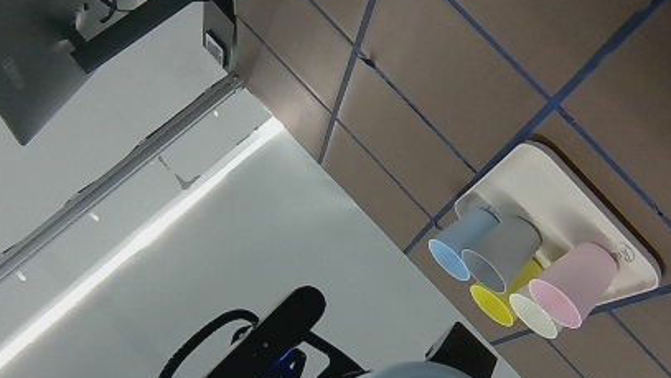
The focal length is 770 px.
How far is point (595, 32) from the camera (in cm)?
66.5
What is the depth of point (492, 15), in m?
0.759
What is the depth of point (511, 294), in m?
1.004
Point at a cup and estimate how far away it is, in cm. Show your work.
Location: (579, 278)
Endpoints: (547, 312), (607, 252)
Size in the image = sqrt((607 - 547)^2 + (312 - 252)^2) = 85 px
Actual size: about 9.8 cm
Distance = focal length * actual size / size in the image = 770 * 9.8 / 85 = 88.8 cm
